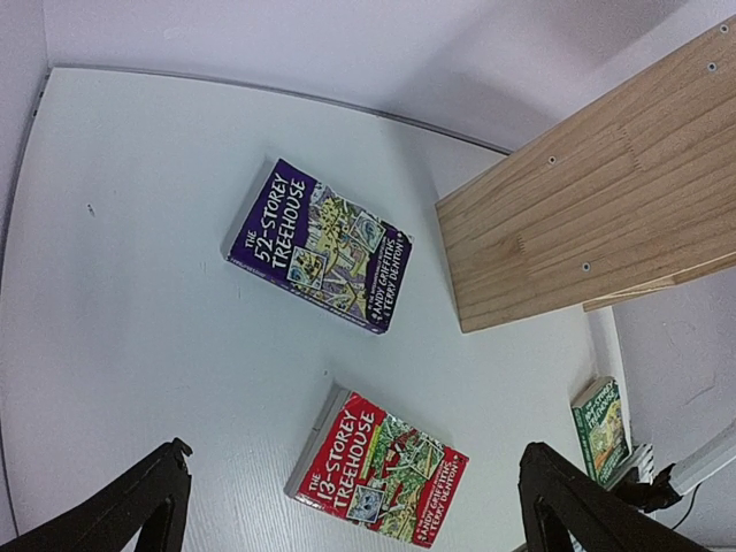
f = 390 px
I need the image direction: is the red book at x=369, y=470 up or down from the purple book at x=307, y=240 in this shot?
Answer:
down
Would you say the claw sits to the left of the purple book at x=307, y=240?
Answer:
No.
Moving right, would the gripper be retreating from the red book at x=369, y=470?
Answer:
No.
